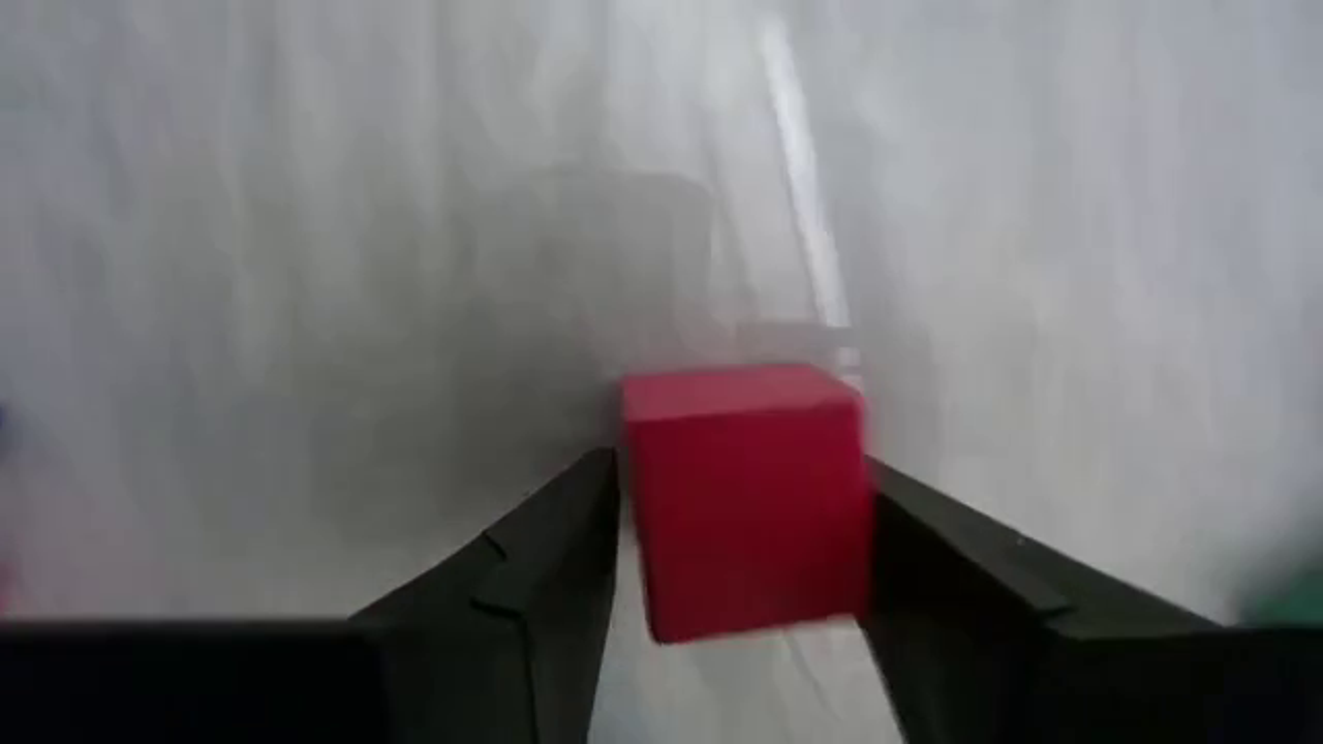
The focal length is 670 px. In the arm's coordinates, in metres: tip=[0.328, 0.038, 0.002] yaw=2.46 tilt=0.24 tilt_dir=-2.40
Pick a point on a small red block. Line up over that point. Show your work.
Small red block: pixel (739, 497)
Spot straight below the gripper: (726, 485)
Gap right in the picture ≈ -0.002 m
Gap up in the picture ≈ 0.005 m
Picture right, in the arm's axes = (cos(yaw), sin(yaw)) = (cos(2.46), sin(2.46)) = (-0.777, 0.630)
Picture up, in the arm's axes = (-sin(yaw), cos(yaw)) = (-0.630, -0.777)
Move = gap right * picture right + gap up * picture up = -0.002 * (-0.777, 0.630) + 0.005 * (-0.630, -0.777) = (-0.002, -0.005) m
Goal = tip + move = (0.328, 0.038) + (-0.002, -0.005) = (0.326, 0.033) m
Distance to move = sqrt((-0.002)^2 + (-0.005)^2) = 0.005 m
Already lined up (within 0.02 m)? 0.005 < 0.02, so yes
